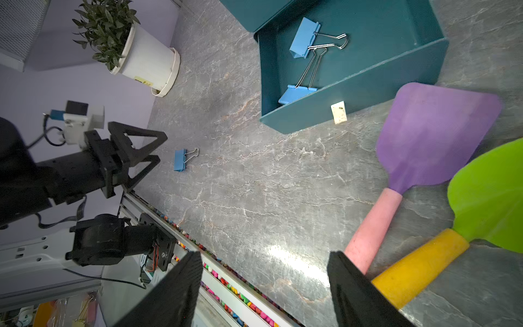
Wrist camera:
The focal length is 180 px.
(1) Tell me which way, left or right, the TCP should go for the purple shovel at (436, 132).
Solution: right
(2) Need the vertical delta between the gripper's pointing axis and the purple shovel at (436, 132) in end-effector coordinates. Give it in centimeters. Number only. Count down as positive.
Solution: -3.2
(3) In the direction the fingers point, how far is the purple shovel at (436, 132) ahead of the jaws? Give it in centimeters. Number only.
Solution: 10.2
